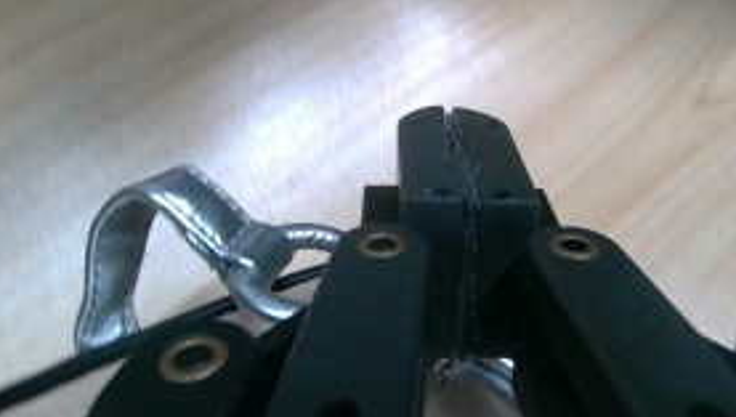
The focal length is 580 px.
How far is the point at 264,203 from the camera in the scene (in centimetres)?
15.1

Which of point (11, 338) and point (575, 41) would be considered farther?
point (575, 41)

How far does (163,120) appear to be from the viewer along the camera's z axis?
0.492ft

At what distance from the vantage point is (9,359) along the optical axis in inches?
5.21

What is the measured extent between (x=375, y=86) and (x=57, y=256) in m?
0.091

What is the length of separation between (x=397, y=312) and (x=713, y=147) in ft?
0.551

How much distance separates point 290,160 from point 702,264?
0.131 meters

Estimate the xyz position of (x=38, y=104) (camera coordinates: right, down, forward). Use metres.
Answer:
(-0.080, -0.025, 0.144)

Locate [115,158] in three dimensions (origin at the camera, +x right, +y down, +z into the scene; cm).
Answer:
(-6.2, -1.3, 14.5)

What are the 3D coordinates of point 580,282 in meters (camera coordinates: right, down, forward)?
(0.026, 0.009, 0.070)

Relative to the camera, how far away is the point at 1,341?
13.3 centimetres

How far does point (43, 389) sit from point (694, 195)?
0.187 meters

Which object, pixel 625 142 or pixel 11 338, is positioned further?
pixel 625 142

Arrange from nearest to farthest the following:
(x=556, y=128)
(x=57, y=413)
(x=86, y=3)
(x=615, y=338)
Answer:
(x=615, y=338) < (x=57, y=413) < (x=86, y=3) < (x=556, y=128)

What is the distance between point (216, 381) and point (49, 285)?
9.5 cm

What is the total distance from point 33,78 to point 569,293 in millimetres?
138

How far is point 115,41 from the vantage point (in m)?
0.152

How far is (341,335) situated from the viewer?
0.064 m

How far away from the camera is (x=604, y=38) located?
0.610 feet

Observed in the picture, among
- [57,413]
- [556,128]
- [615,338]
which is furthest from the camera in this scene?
[556,128]

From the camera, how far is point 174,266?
0.136m

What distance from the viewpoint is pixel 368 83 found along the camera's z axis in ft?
0.538

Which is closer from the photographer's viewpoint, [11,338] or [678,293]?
[11,338]
